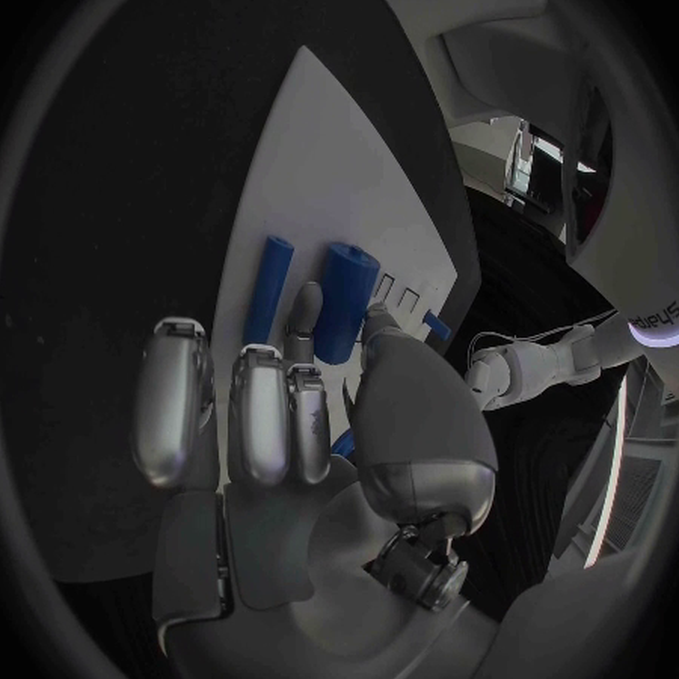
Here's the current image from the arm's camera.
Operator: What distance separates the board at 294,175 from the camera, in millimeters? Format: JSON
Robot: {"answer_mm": 87}
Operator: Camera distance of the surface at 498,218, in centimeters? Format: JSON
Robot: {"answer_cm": 106.4}
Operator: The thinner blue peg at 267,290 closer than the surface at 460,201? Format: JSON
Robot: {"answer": true}
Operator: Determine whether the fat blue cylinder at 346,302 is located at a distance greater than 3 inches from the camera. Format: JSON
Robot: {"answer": true}
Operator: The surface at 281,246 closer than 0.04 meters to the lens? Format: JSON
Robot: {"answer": false}
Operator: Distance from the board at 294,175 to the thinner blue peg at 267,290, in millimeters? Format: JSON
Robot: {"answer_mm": 49}
